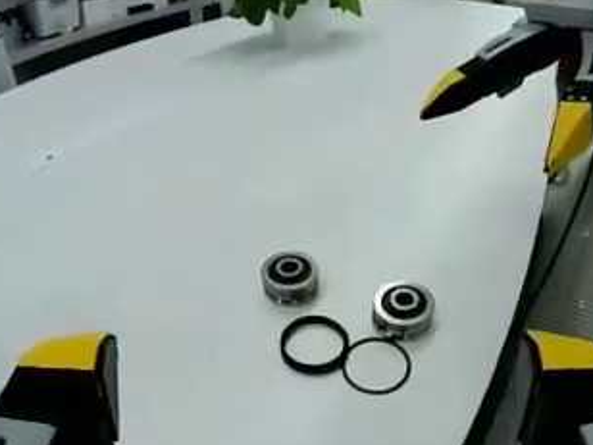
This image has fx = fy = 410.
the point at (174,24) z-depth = 259.6cm
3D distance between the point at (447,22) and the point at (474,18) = 17.6cm
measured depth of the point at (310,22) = 88.1cm
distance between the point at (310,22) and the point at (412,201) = 67.1cm
